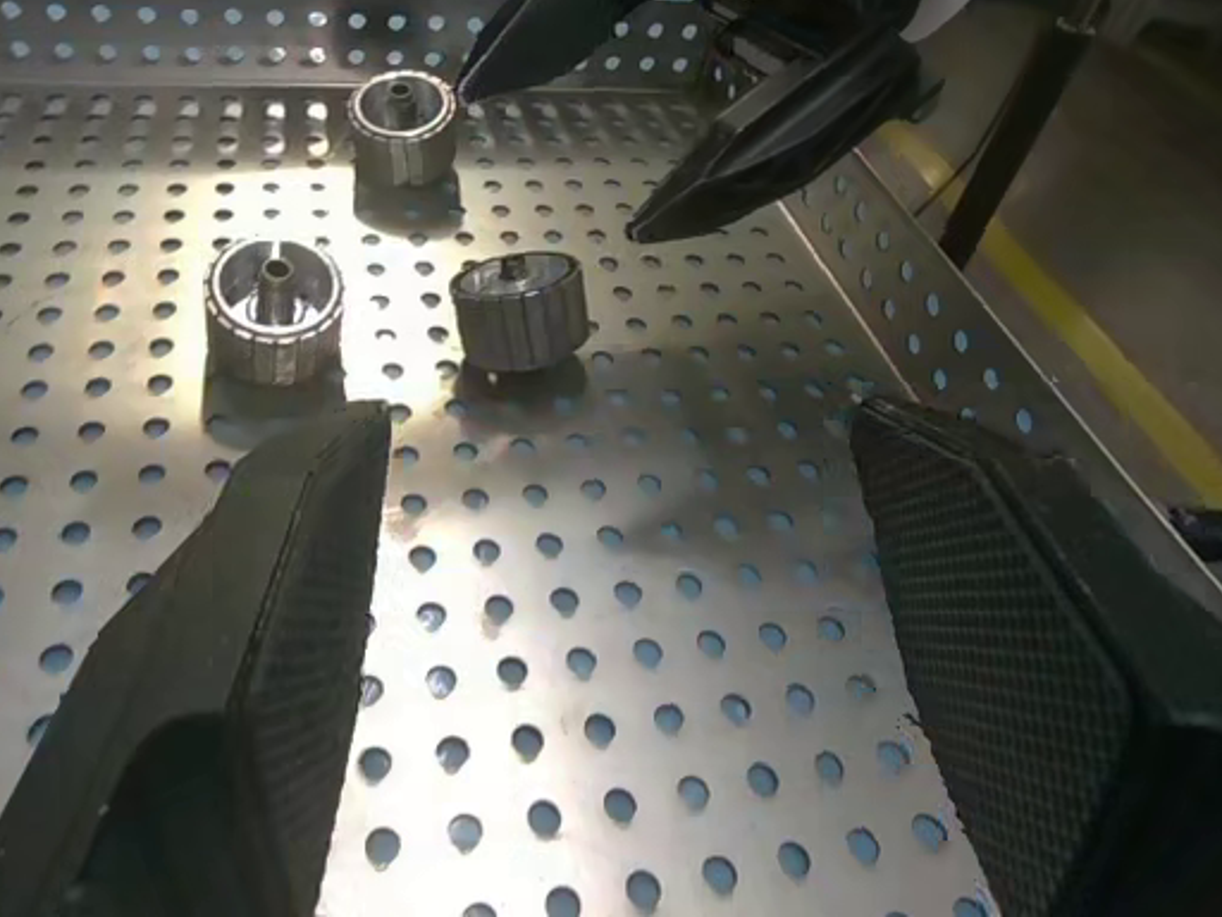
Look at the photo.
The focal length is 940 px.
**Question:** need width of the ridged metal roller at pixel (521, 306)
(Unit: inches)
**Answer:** 1.3 inches

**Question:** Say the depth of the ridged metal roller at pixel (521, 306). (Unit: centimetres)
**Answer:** 23.9 centimetres

